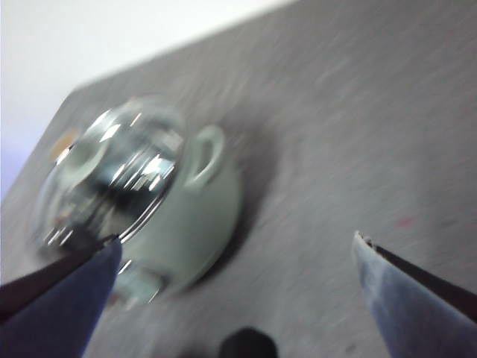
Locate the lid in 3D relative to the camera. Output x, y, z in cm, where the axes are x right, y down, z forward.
(-18.0, 0.7, 44.1)
